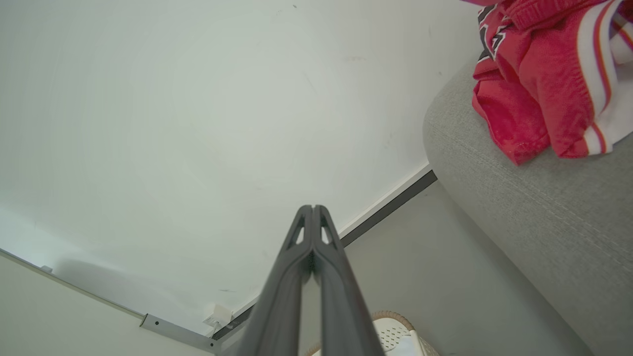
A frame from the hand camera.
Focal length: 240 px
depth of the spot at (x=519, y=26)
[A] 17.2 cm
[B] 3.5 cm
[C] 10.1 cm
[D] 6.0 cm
[A]

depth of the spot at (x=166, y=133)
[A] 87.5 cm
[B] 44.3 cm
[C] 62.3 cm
[C]

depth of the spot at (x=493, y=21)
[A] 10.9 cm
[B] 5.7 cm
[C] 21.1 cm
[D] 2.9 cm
[C]

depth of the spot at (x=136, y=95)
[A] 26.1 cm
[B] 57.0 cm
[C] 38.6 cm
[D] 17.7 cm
[B]

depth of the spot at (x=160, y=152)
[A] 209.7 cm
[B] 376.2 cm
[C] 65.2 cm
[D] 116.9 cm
[C]

